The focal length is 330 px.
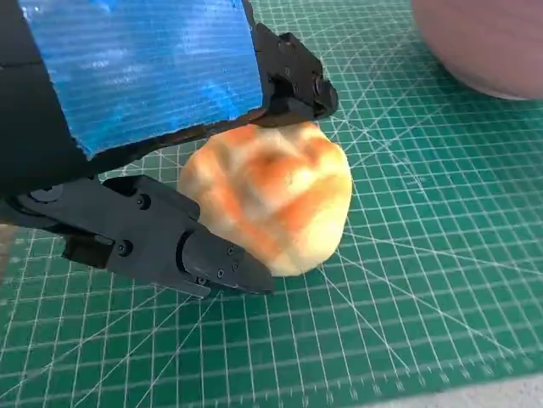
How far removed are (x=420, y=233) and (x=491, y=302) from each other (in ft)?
0.143

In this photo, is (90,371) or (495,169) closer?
(90,371)

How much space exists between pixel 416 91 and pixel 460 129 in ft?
0.138

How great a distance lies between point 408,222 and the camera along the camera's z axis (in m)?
0.174

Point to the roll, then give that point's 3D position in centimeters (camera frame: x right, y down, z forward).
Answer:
(271, 204), at (0.0, -0.1, 12.3)

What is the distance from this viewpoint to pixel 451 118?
222 mm

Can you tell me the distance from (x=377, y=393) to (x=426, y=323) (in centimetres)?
3.8

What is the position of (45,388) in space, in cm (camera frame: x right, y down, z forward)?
(-8.3, 6.7, 12.2)

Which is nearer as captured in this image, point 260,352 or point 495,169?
point 260,352

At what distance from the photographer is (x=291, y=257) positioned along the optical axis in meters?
0.125

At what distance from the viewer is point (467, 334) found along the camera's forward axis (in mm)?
144

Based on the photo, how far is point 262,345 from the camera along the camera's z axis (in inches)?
5.33

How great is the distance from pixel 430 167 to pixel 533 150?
76 millimetres

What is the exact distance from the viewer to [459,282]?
0.514ft

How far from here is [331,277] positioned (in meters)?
0.154

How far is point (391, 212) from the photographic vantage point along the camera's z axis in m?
0.176

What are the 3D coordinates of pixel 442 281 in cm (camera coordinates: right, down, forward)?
(8.1, 3.6, 15.6)
